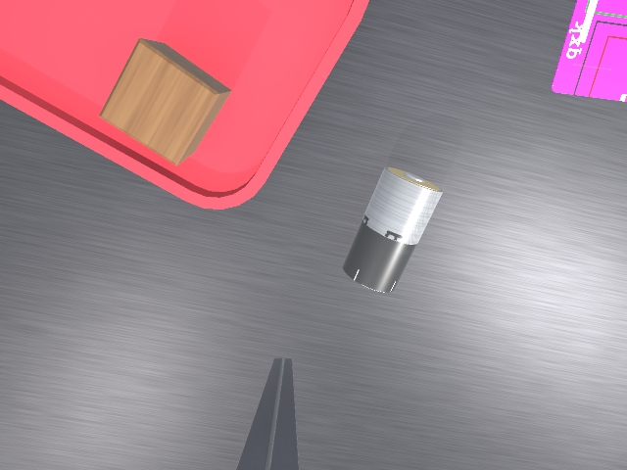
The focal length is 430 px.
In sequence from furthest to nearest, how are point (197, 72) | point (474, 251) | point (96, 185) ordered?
point (474, 251) → point (96, 185) → point (197, 72)

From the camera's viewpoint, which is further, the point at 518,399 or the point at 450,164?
the point at 518,399

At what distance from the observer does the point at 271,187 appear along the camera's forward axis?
0.244m

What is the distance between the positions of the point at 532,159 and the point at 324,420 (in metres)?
0.217

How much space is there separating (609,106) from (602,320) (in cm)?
13.8

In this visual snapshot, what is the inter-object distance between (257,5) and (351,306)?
0.177 m

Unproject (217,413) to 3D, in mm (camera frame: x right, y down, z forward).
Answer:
(-66, 124, 300)

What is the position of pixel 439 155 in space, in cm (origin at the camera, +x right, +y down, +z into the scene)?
(7.0, -4.4, 24.0)

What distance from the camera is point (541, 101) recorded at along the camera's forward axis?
0.760ft

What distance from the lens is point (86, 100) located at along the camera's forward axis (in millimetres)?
222

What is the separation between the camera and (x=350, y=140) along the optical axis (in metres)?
0.236

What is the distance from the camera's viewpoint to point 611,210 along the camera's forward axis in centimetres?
25.5

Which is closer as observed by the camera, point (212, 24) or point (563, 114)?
point (212, 24)

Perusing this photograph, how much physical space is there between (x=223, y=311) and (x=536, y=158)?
0.205 meters

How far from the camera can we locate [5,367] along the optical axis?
28.1 centimetres

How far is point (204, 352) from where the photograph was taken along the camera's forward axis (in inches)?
11.08

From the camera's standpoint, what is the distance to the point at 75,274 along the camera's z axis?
0.852 feet
